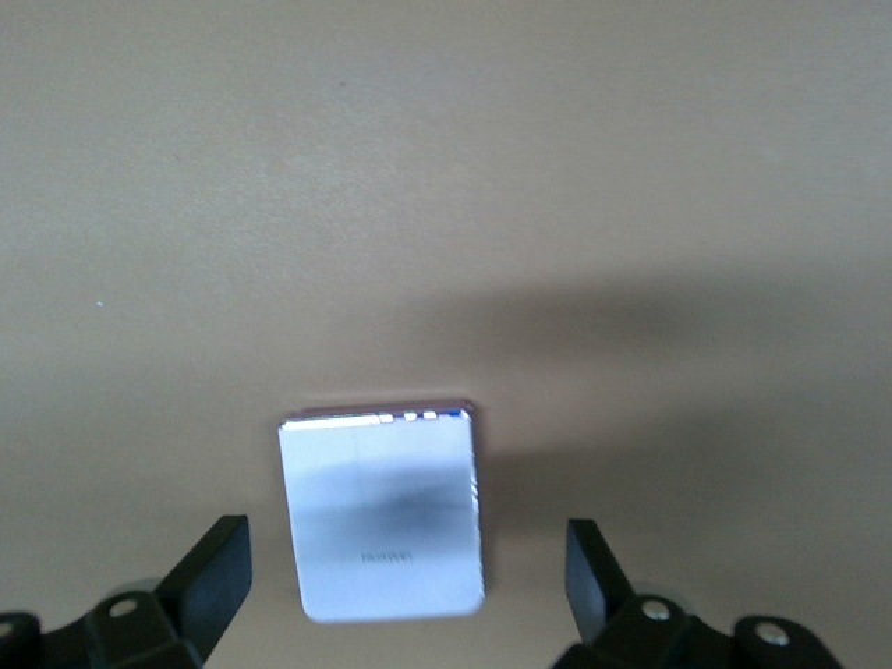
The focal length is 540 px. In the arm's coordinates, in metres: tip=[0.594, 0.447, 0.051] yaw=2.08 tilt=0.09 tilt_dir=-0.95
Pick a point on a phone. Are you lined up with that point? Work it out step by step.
Phone: at (383, 510)
Going straight down, the gripper lands at: (429, 481)
Offset right in the image ≈ -0.018 m
Offset up in the image ≈ -0.012 m
Image right, in the arm's axes = (cos(yaw), sin(yaw)) = (cos(2.08), sin(2.08)) = (-0.487, 0.873)
Image up, in the arm's axes = (-sin(yaw), cos(yaw)) = (-0.873, -0.487)
Move = offset right × image right + offset up × image up = -0.018 × (-0.487, 0.873) + (-0.012) × (-0.873, -0.487) = (0.019, -0.010) m
New position = tip + move = (0.594, 0.447) + (0.019, -0.010) = (0.613, 0.437) m
Distance to move = √(0.019² + (-0.010)²) = 0.021 m
Lined up (within 0.02 m)? 0.021 ≥ 0.02, so no
